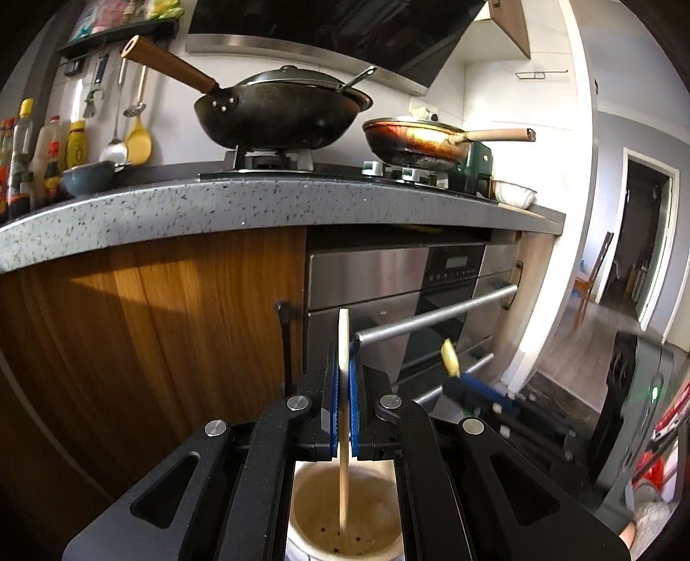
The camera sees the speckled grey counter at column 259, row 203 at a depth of 8.6in.
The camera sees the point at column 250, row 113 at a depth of 13.5in.
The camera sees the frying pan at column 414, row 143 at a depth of 22.0in.
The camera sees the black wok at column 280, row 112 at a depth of 13.9in.
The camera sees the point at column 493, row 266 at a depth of 21.5in.
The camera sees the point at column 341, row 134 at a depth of 19.6in.
